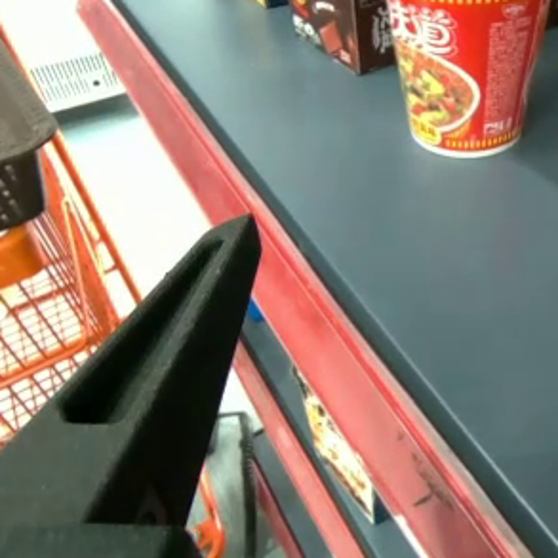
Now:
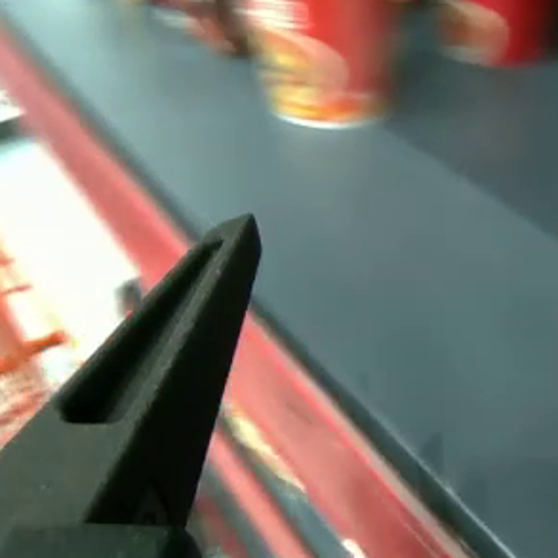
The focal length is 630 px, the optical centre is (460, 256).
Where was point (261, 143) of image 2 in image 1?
[387, 167]
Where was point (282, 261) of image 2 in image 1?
[412, 303]
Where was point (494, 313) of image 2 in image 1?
out of view
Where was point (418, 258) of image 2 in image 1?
[557, 311]
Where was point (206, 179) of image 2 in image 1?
[331, 203]
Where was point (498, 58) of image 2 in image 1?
out of view
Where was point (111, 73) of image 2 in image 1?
[234, 80]
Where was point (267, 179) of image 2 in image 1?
[394, 208]
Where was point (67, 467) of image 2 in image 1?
on the gripper
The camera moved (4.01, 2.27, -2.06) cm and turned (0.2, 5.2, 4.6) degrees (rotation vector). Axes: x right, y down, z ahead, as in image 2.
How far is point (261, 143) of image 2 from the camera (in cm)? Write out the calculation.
Same point in image 1: (387, 167)
Lens distortion: small
Without the rotation = (387, 167) rotated by (-0.2, -5.2, -4.6) degrees = (321, 176)
Disparity in x = 321 - 261 = 60 px
Pixels from centre = 321 - 460 = -139 px
Depth = (focal length · move right - pixels from centre · move ahead) / disparity = (630 · 4.01 - (-139) · (-2.06)) / 60 = (2526.3 - 286.34) / 60 = 2239.96 / 60 = 37.3 cm
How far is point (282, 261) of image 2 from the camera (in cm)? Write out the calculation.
Same point in image 1: (412, 303)
Lens distortion: small
Without the rotation = (412, 303) rotated by (-0.2, -5.2, -4.6) degrees = (358, 312)
Disparity in x = 358 - 282 = 76 px
Pixels from centre = 358 - 460 = -102 px
Depth = (focal length · move right - pixels from centre · move ahead) / disparity = (630 · 4.01 - (-102) · (-2.06)) / 76 = (2526.3 - 210.12) / 76 = 2316.18 / 76 = 30.5 cm
